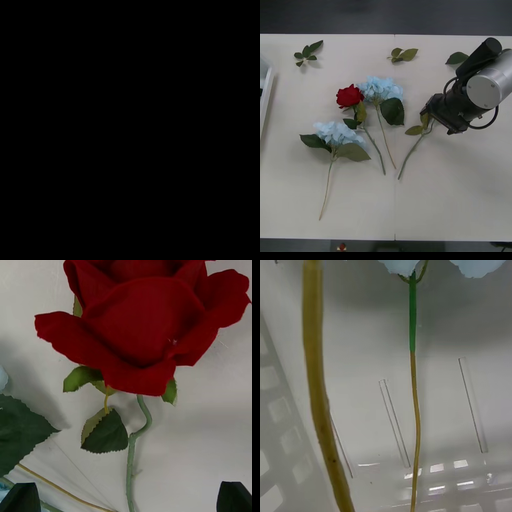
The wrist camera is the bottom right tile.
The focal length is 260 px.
range to pixel (400,345) (millimetres): 191
depth of pixel (350,323) (millimetres): 193
distance from camera to pixel (323,356) (millimetres): 201
camera range to pixel (435,323) (millimetres): 184
lens-to-pixel (345,311) distance (millimetres): 192
pixel (333,344) depth from viewpoint (millimetres): 198
